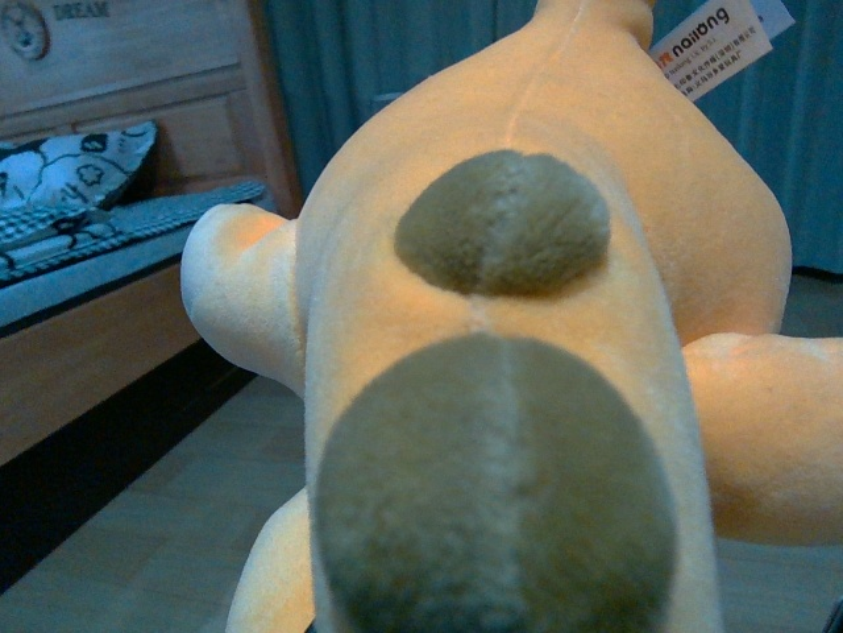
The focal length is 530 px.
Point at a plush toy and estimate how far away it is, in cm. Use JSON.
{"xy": [495, 296], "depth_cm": 6.6}
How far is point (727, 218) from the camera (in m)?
0.107
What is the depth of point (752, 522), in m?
0.090
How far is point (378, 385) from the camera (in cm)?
6.7
